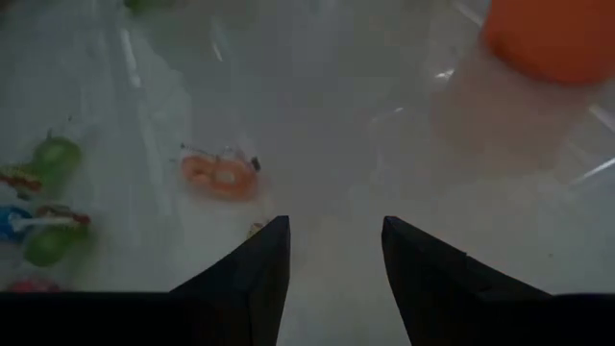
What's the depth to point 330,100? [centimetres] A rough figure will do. 24 cm
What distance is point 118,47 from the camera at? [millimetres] 288 mm
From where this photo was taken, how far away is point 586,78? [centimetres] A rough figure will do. 24 cm
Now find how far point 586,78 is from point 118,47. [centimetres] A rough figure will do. 40 cm
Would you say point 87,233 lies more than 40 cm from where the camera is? no
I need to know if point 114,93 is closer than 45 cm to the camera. yes
